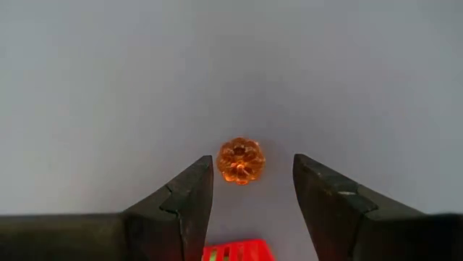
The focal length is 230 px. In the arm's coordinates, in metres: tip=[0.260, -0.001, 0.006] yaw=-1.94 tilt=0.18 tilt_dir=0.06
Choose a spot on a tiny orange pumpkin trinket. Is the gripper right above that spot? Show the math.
Tiny orange pumpkin trinket: at (240, 158)
Spot straight below the gripper: (253, 166)
Gap right in the picture ≈ -0.006 m
Gap up in the picture ≈ 0.004 m
Picture right, in the arm's axes = (cos(yaw), sin(yaw)) = (cos(-1.94), sin(-1.94)) = (-0.361, -0.933)
Picture up, in the arm's axes = (-sin(yaw), cos(yaw)) = (0.933, -0.361)
Move = gap right × picture right + gap up × picture up = -0.006 × (-0.361, -0.933) + 0.004 × (0.933, -0.361) = (0.006, 0.004) m
Goal = tip + move = (0.260, -0.001) + (0.006, 0.004) = (0.266, 0.003) m
Length of the move = √(0.006² + 0.004²) = 0.007 m
Lined up (within 0.02 m)? 0.007 < 0.02, so yes
